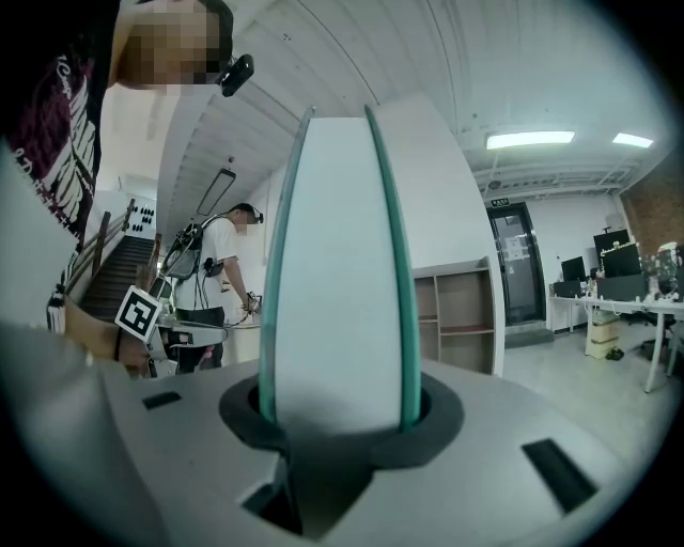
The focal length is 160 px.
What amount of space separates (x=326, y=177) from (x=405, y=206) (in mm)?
1002

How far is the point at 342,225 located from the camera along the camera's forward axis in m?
0.068

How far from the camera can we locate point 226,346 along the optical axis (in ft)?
4.004

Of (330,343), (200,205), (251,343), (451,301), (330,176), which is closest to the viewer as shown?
(330,343)

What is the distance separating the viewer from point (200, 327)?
0.753 feet

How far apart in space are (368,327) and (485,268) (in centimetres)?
81.4

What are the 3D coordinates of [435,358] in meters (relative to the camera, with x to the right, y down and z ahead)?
(0.510, 0.474, 0.745)

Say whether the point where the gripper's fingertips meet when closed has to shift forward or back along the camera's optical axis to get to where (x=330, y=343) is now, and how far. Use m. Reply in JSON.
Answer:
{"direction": "back", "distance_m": 0.050}

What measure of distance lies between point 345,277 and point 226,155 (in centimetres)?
240.1

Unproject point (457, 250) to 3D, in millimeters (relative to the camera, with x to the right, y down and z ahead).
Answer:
(617, -112, 747)

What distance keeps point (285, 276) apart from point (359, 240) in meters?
0.034

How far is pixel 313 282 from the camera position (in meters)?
0.062

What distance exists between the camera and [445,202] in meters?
0.795

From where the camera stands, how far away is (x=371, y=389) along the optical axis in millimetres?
52

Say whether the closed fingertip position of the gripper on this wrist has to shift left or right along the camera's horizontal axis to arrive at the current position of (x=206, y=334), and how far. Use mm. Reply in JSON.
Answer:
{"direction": "left", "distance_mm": 232}

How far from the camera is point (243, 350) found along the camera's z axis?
1.014 m

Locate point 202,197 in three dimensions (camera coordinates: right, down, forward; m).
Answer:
(-2.270, -1.215, 2.009)

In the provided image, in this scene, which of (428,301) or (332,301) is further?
(428,301)

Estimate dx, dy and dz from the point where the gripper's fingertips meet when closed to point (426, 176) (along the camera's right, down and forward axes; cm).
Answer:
(53.9, -64.6, 75.0)

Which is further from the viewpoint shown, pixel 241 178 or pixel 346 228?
pixel 241 178

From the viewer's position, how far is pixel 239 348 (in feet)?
3.315

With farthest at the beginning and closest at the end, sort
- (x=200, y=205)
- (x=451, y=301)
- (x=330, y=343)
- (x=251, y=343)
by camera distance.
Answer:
(x=200, y=205) → (x=251, y=343) → (x=451, y=301) → (x=330, y=343)

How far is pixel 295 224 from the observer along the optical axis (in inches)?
2.74

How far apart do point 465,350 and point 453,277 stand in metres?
0.396

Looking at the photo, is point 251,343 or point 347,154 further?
point 251,343

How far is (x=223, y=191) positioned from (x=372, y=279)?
236.9cm

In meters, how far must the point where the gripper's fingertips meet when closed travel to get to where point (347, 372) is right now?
0.056
